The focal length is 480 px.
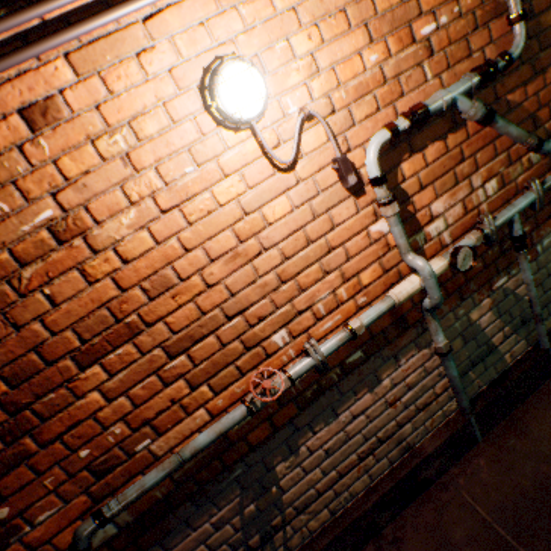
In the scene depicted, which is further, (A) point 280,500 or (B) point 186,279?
(A) point 280,500

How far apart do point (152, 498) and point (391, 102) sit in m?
2.22

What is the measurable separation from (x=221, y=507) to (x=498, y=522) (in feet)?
5.27

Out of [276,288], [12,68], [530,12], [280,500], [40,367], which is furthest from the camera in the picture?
[530,12]

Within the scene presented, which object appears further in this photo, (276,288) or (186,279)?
(276,288)

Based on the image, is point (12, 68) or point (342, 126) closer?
point (12, 68)

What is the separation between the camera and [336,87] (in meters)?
2.32

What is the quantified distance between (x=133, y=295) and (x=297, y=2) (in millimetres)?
1409

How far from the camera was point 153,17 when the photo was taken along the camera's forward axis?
1.98 metres

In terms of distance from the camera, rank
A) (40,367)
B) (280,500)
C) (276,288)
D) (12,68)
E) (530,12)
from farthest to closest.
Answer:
(530,12) > (280,500) > (276,288) > (40,367) > (12,68)

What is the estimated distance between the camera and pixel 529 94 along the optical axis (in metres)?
2.80

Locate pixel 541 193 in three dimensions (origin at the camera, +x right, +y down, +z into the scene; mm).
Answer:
(1556, -469, 2813)

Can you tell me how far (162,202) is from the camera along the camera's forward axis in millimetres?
2071

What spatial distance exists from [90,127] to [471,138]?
1.92m

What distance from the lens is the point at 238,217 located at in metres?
2.21

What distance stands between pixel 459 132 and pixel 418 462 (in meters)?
1.89

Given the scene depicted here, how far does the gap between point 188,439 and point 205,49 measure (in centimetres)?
168

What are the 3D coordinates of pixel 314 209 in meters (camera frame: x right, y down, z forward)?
(0.19, -0.30, 2.35)

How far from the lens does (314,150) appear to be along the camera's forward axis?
91.0 inches

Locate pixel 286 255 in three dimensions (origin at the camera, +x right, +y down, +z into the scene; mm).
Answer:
(60, -84, 2329)

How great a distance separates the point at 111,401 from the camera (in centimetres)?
209

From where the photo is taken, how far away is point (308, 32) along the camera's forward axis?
2226 mm

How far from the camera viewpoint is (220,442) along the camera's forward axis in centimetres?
232
